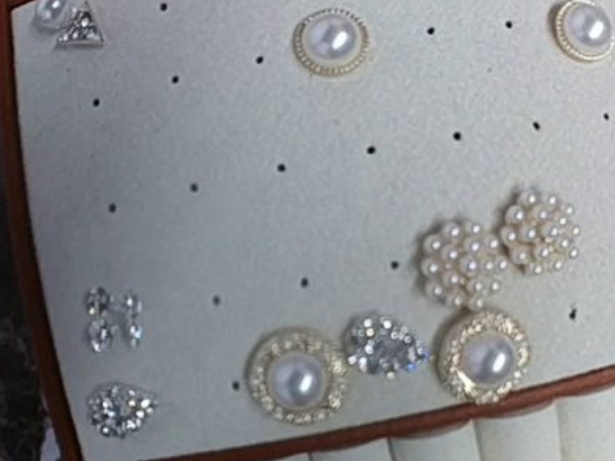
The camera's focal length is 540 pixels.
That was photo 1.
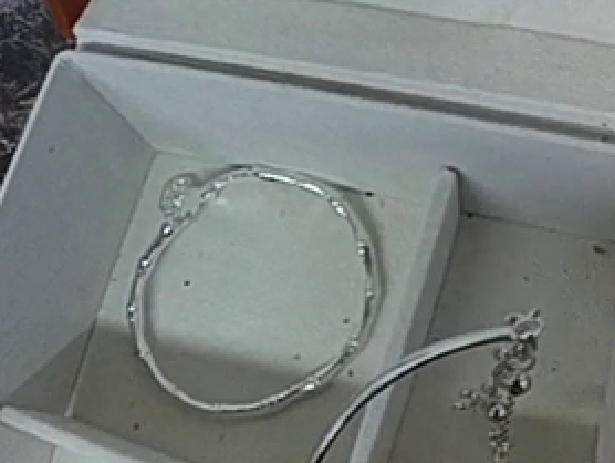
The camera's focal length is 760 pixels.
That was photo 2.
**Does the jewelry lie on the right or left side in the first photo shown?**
right

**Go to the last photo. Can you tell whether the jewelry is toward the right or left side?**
left

